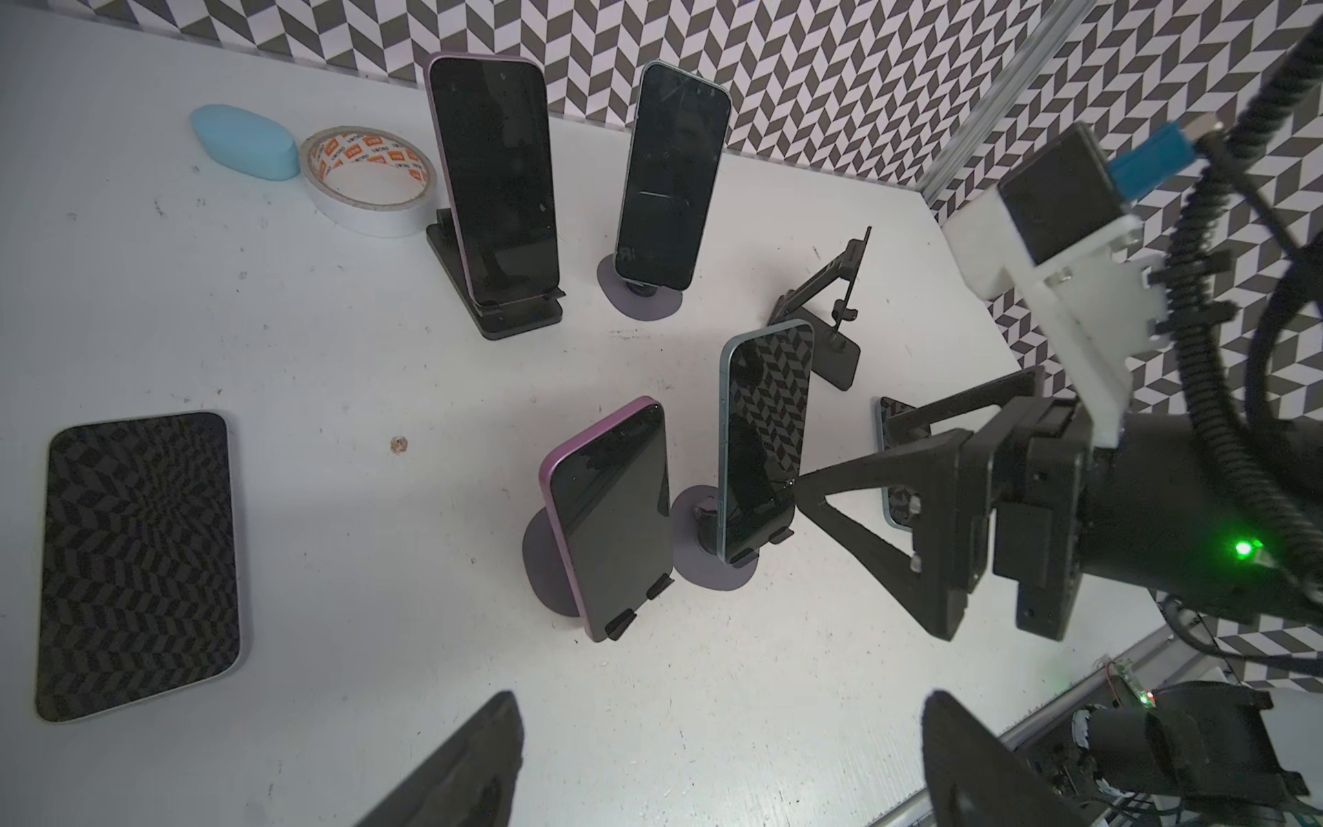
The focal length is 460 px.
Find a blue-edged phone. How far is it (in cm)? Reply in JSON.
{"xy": [765, 357], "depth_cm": 26.8}
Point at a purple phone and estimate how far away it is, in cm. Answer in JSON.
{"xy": [484, 90], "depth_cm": 28.3}
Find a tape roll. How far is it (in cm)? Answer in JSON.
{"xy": [342, 145], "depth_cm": 38.5}
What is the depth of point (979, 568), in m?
0.16
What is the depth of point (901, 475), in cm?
17.0
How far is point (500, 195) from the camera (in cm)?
32.5
